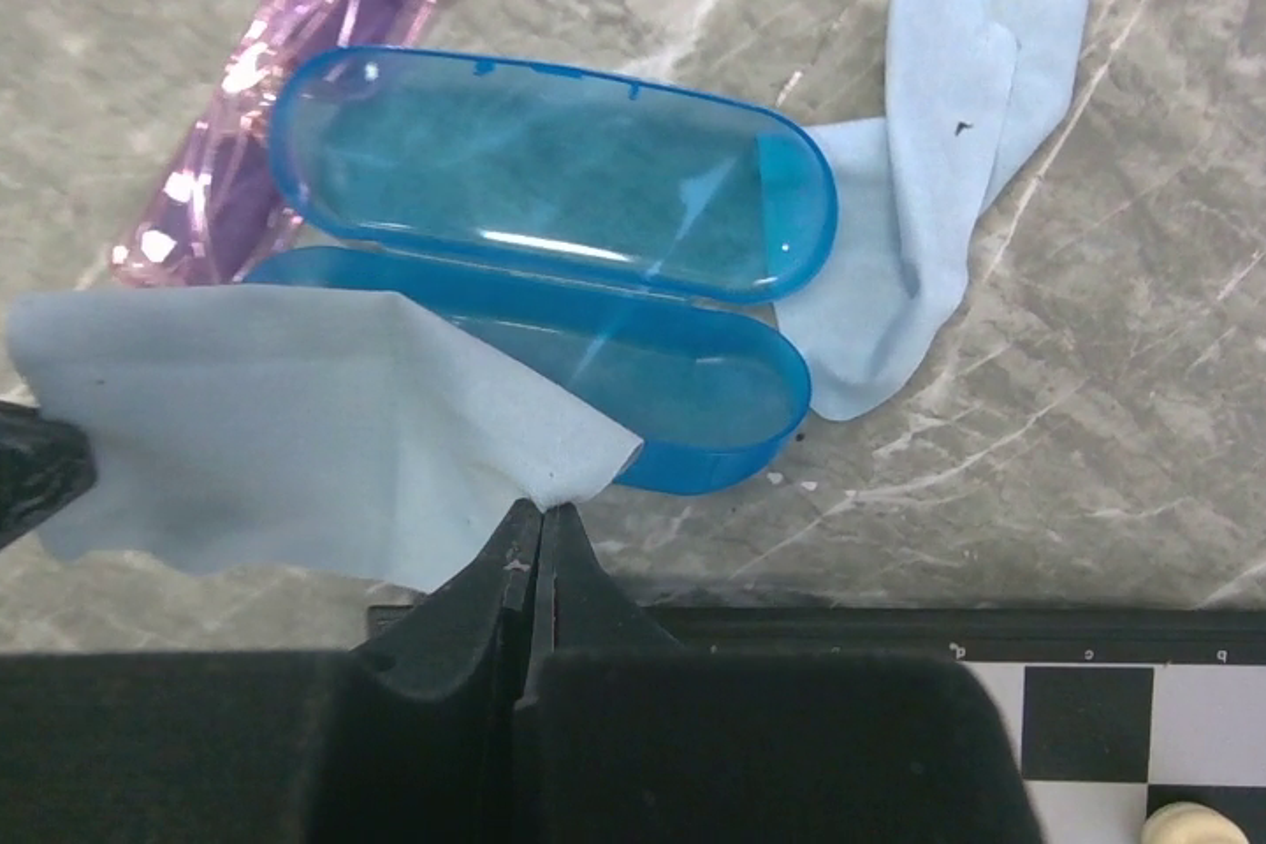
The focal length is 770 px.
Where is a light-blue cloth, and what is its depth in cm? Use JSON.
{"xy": [983, 53], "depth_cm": 20.9}
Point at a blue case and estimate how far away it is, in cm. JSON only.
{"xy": [575, 203], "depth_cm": 23.3}
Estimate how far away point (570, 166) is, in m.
0.232
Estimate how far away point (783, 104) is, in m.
0.225
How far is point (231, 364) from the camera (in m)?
0.157
